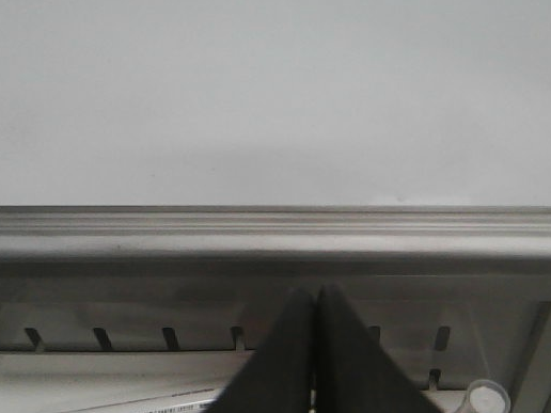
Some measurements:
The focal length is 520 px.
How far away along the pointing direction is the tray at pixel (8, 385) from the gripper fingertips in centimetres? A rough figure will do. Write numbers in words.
Sixteen centimetres.
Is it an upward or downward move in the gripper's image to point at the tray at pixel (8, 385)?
Down.
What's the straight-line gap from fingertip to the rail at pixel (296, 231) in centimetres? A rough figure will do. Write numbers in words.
Eight centimetres.
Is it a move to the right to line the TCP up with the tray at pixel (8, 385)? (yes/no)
No.
